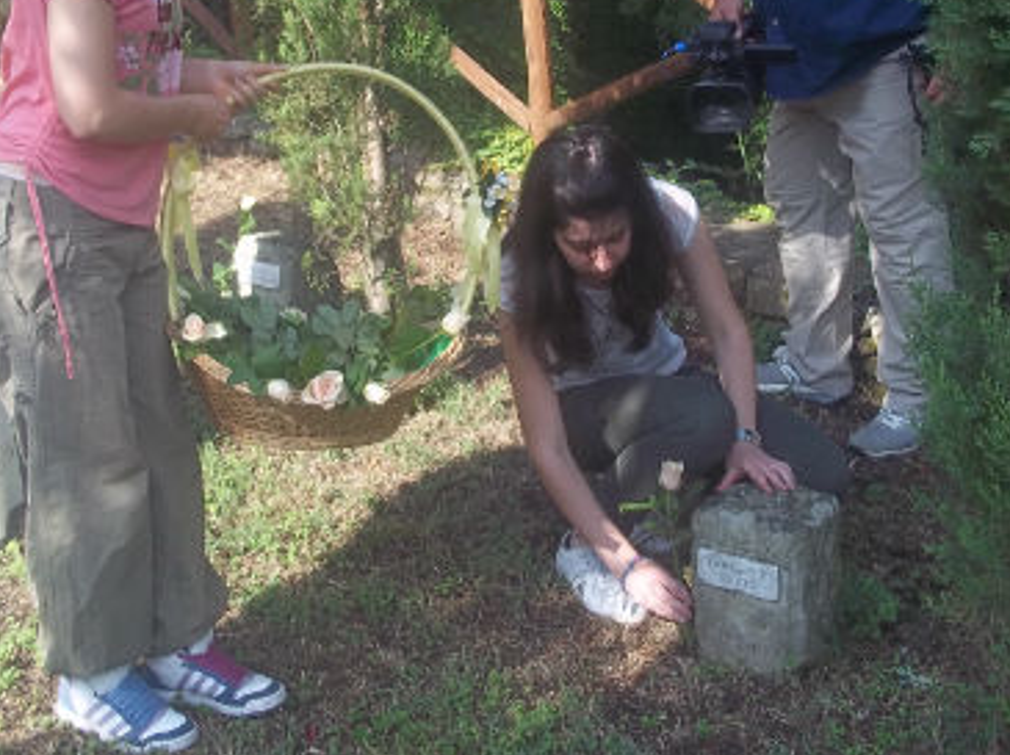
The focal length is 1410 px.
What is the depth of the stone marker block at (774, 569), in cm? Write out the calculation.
Edge pixels: (757, 488), (759, 677)
True size ≈ 35.7 cm
Size in pixels = sqrt((759 - 757)^2 + (677 - 488)^2) = 189 px
Depth = focal length * true size / size in pixels = 1410 * 35.7 / 189 = 266.3 cm
